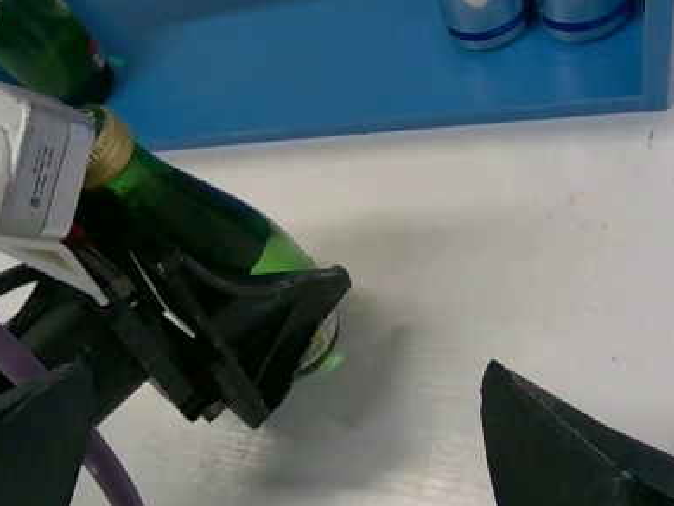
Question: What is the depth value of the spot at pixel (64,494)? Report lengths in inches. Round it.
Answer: 5in

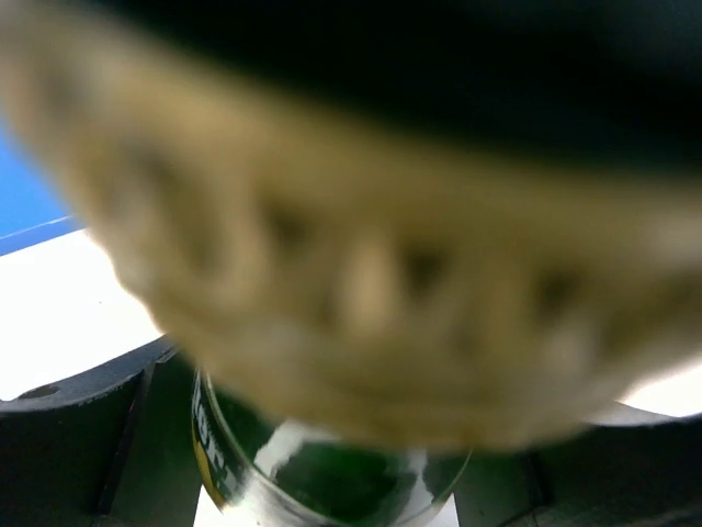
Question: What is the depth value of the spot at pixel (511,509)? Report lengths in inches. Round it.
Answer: 1in

